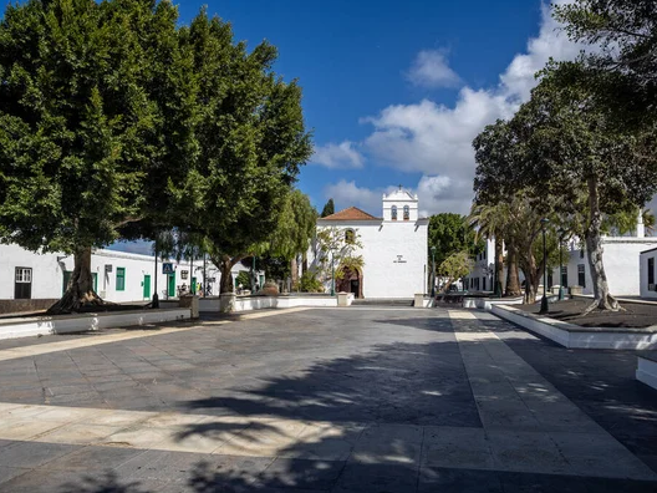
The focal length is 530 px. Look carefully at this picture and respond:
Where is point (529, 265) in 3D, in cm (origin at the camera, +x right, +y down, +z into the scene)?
(1164, 112, 3086)

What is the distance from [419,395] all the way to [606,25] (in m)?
6.86

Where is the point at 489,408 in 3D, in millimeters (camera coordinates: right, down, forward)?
(2014, 2033, 6649)

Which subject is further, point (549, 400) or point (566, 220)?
point (566, 220)

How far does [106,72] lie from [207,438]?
11.2 m

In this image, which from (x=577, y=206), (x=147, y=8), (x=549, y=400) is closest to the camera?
(x=549, y=400)

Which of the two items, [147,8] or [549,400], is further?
[147,8]

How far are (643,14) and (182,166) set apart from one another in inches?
439

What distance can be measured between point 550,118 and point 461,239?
5309cm

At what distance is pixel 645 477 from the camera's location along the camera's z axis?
429 cm

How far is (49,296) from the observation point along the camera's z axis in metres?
28.6

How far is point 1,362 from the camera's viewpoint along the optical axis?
32.4 ft

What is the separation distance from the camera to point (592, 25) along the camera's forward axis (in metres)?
9.06

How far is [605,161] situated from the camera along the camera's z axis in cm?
1551

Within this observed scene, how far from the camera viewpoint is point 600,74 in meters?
8.90

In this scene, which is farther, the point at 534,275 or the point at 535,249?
the point at 535,249

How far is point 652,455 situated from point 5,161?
13977 millimetres

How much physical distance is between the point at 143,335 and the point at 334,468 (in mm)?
12113

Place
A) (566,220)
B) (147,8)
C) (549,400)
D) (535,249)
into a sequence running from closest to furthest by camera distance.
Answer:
1. (549,400)
2. (147,8)
3. (566,220)
4. (535,249)

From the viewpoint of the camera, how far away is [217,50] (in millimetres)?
16181

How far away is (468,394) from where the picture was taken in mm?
7563

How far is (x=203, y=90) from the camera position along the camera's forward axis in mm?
15626

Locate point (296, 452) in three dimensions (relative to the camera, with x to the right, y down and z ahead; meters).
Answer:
(-0.30, 1.91, 4.88)
